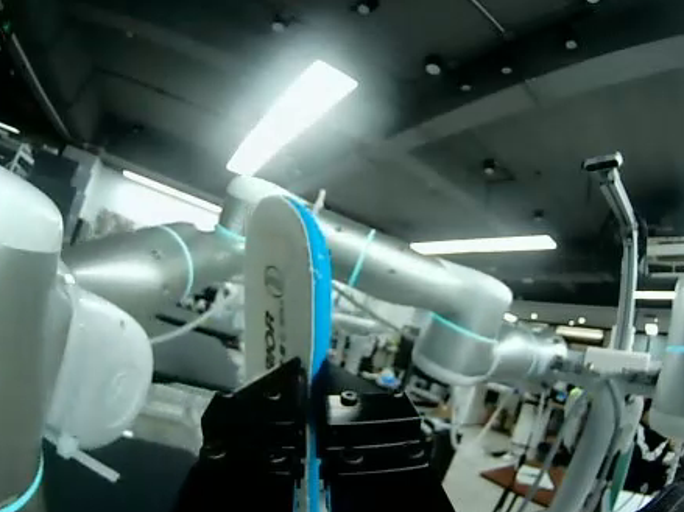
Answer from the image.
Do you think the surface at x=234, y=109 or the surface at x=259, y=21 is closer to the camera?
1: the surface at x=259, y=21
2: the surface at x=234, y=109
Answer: 1
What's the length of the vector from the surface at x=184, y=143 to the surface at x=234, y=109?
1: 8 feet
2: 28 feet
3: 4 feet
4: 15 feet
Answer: 3
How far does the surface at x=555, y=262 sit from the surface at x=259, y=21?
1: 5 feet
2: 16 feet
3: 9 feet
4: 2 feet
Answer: 2
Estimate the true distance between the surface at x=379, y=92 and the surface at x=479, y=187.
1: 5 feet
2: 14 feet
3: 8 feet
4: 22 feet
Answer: 1
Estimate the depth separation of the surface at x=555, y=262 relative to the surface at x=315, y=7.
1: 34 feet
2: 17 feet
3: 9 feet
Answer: 3
